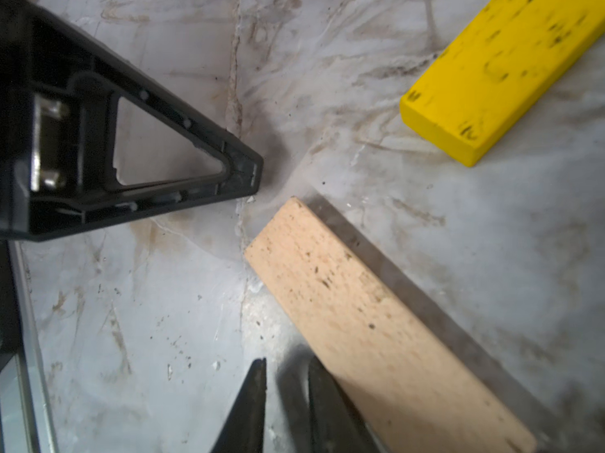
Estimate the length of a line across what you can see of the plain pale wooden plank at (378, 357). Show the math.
Real span ≈ 2.8 cm
Opposite edges: (345, 391), (417, 319)
Span in the image = √((417 - 345)² + (391 - 319)²) = 102 px
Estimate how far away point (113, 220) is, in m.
0.096
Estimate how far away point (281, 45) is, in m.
0.143
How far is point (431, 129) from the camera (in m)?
0.092
